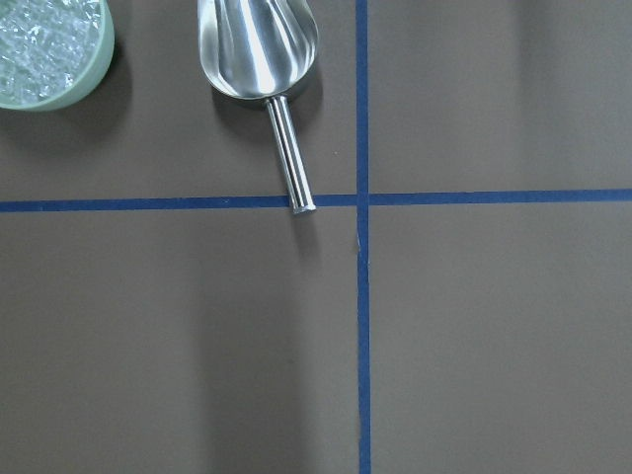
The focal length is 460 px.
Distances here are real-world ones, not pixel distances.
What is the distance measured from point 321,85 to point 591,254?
0.884 feet

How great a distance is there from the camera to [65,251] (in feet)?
1.338

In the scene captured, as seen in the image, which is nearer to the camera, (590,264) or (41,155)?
(590,264)

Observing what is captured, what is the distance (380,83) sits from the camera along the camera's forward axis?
1.299 feet

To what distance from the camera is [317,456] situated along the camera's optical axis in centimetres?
38.9

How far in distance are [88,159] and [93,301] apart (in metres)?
0.127

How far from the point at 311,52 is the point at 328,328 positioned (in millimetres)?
227

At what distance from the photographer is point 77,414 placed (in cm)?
40.2

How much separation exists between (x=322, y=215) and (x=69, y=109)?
249 mm

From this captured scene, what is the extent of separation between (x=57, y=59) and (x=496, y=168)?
0.377 meters

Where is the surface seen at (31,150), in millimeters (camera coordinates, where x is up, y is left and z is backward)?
(77, 259, -413)

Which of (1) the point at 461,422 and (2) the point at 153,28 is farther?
(2) the point at 153,28

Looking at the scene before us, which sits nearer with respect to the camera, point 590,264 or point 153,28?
point 590,264

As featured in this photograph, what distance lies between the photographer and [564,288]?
1.251 ft

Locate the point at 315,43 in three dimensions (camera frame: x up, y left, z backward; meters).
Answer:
(0.151, 0.001, -0.359)

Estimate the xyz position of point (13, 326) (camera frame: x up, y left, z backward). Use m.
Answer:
(-0.082, 0.273, -0.408)

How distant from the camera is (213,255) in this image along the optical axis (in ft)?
1.312

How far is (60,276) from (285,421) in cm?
23.7

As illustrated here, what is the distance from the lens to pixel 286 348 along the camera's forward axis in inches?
15.49

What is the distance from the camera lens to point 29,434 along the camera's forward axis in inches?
15.91

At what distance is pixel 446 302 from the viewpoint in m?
0.387
